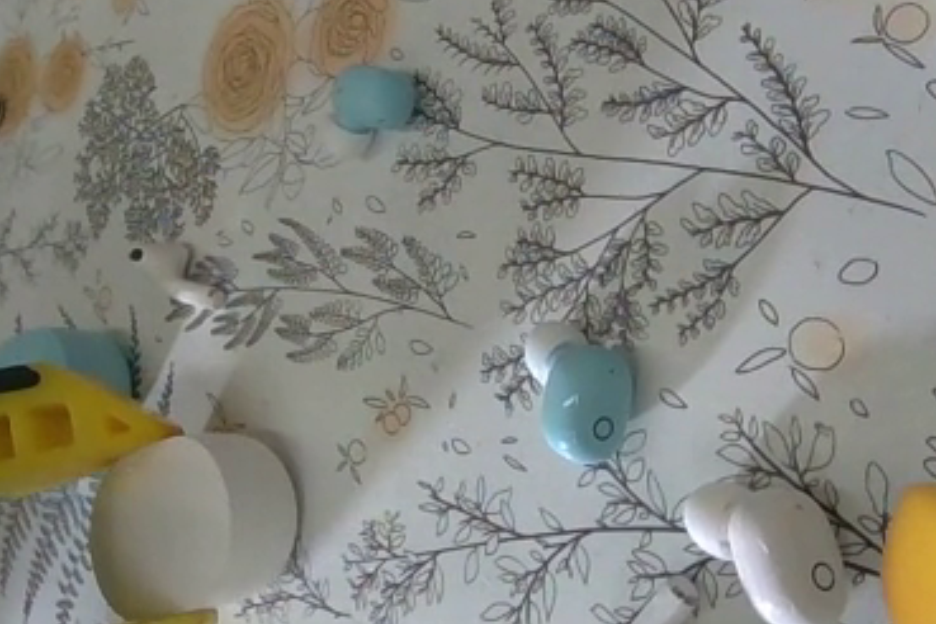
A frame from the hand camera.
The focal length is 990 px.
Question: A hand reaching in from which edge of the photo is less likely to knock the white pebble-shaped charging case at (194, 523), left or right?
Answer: right

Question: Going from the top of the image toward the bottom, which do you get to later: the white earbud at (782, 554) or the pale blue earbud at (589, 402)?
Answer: the white earbud

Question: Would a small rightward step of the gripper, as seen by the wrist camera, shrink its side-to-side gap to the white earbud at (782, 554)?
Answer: yes

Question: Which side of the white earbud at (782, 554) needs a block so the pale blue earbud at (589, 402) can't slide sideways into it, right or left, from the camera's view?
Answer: left

